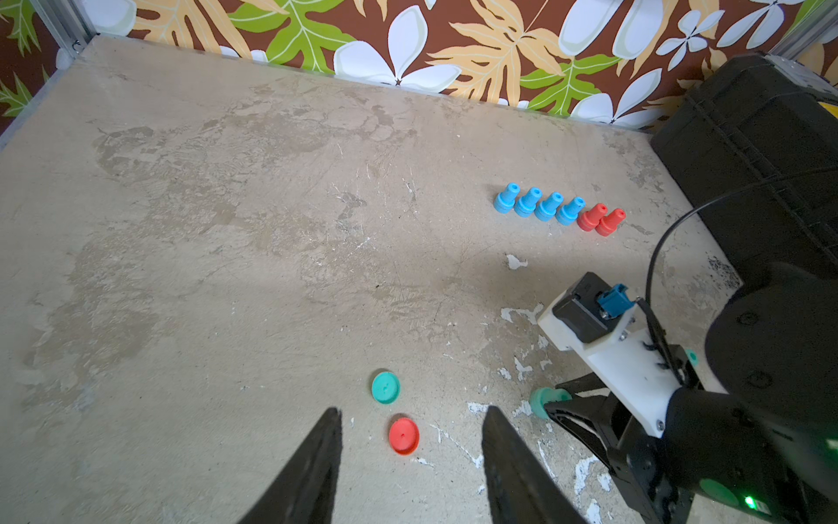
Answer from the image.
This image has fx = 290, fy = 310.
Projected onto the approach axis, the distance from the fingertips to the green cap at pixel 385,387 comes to 5.1 inches.
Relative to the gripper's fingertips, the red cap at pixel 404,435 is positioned 0.4 inches left, 6.2 inches down and 4.0 inches forward.
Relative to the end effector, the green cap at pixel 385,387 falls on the left.
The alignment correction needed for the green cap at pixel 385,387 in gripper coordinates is 1.1 inches left and 5.3 inches down.
